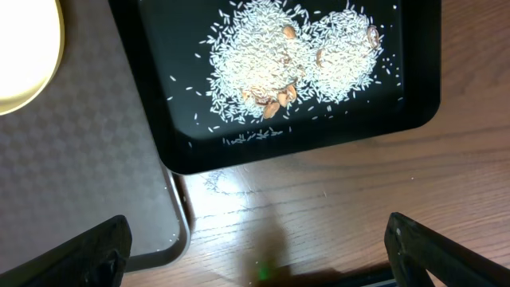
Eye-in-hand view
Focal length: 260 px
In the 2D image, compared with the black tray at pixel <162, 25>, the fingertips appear lower.
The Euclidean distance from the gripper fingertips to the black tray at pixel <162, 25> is 22.9 centimeters.
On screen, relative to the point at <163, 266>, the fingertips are higher.
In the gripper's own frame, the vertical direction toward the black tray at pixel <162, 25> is up.
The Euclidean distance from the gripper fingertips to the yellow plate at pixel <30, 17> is 29.0 centimeters.
